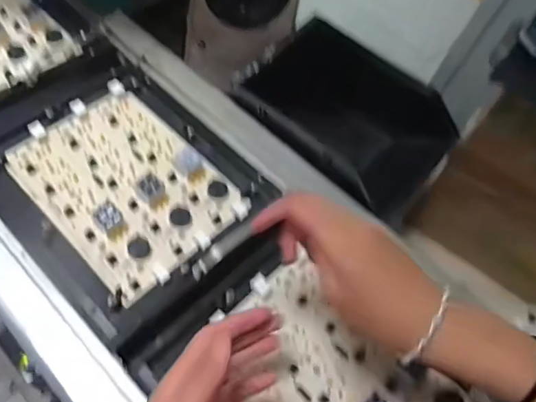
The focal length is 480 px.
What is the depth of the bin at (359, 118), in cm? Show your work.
Edge pixels: (277, 49), (431, 175)
True size: about 25.0 cm
Size in the image = sqrt((431 - 277)^2 + (175 - 49)^2) = 199 px
Distance = focal length * true size / size in the image = 480 * 25.0 / 199 = 60.3 cm
